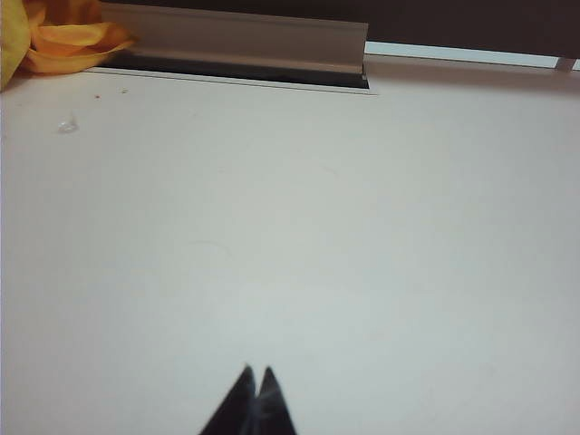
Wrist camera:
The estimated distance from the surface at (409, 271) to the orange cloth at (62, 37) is 19.6 inches.
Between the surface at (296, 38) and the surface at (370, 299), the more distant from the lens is the surface at (296, 38).
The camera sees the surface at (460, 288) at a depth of 10.7 inches.
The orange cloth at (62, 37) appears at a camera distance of 19.8 inches.
